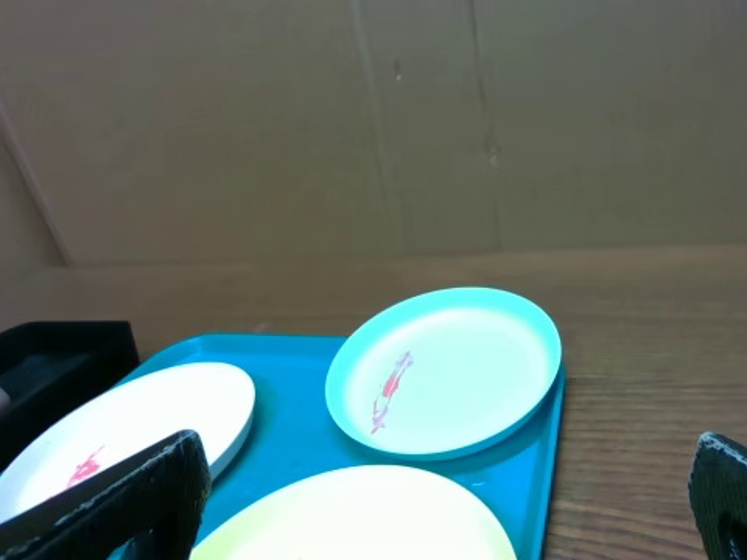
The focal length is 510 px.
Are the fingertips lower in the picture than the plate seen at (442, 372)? Yes.
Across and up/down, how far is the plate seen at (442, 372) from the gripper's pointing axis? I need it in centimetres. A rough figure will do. Shift 1 cm to the left and 17 cm down.
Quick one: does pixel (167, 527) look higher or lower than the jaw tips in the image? In the image, pixel (167, 527) appears lower than the jaw tips.
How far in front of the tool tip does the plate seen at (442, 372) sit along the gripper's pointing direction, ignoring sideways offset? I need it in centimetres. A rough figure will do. 27 cm from the fingertips.
